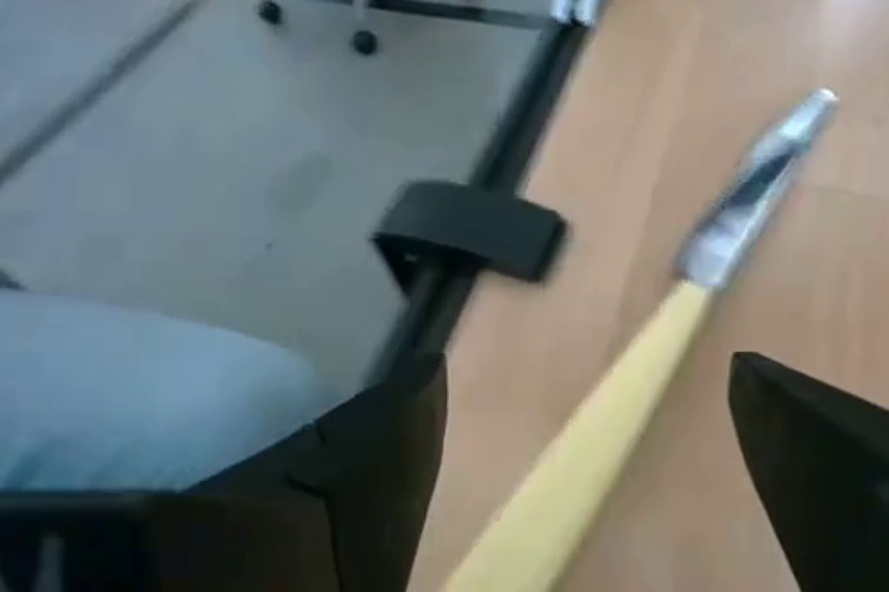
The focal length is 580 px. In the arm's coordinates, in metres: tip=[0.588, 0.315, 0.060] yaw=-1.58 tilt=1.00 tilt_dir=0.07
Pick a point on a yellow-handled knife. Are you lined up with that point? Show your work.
Yellow-handled knife: at (670, 329)
Spot straight below the gripper: (594, 448)
Gap right in the picture ≈ 0.023 m
Gap up in the picture ≈ 0.031 m
Picture right, in the arm's axes = (cos(yaw), sin(yaw)) = (cos(-1.58), sin(-1.58)) = (-0.009, -1.000)
Picture up, in the arm's axes = (-sin(yaw), cos(yaw)) = (1.000, -0.009)
Move = gap right · picture right + gap up · picture up = 0.023 · (-0.009, -1.000) + 0.031 · (1.000, -0.009) = (0.031, -0.023) m
Goal = tip + move = (0.588, 0.315) + (0.031, -0.023) = (0.619, 0.292) m
Distance to move = √(0.031² + (-0.023)²) = 0.039 m
Lined up (within 0.02 m)? 0.039 ≥ 0.02, so no
